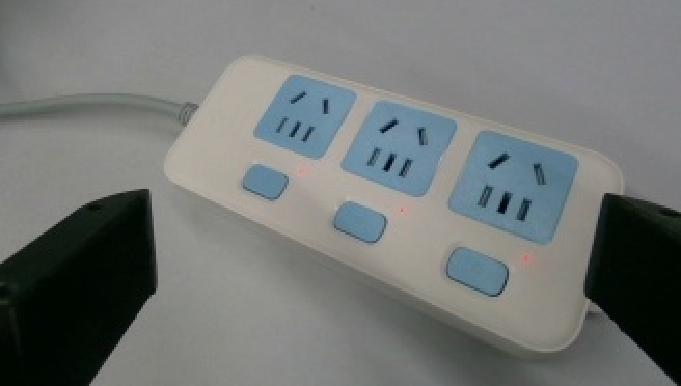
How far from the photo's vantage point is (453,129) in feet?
0.547

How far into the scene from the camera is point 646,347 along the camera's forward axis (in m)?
0.081

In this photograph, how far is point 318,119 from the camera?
0.181 m

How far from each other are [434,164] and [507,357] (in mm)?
71

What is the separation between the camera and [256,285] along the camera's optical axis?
0.620 feet

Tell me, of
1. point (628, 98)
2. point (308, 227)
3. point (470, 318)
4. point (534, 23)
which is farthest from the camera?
point (534, 23)

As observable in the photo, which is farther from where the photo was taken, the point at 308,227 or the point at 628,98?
the point at 628,98

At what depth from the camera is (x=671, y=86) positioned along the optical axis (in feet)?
0.610

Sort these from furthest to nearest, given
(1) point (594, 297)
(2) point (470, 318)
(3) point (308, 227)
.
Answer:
(3) point (308, 227) → (2) point (470, 318) → (1) point (594, 297)

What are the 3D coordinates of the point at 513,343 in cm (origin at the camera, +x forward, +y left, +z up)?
(13.7, -5.1, -4.4)

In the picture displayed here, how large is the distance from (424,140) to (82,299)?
126 mm

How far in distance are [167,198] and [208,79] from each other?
71mm

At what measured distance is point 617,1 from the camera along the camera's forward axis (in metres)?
0.208

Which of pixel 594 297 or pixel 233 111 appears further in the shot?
pixel 233 111

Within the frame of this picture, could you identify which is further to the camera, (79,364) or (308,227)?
(308,227)

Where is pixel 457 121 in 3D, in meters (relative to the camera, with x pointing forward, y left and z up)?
(0.168, -0.043, 0.027)

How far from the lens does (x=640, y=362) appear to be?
151mm

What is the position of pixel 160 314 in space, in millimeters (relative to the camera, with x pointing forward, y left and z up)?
(193, 77, -52)

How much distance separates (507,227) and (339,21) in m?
0.149

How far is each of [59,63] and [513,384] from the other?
1.008 feet

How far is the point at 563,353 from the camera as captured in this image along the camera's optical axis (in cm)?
15.6

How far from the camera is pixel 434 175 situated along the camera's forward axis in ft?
0.528

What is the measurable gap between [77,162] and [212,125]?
0.101m
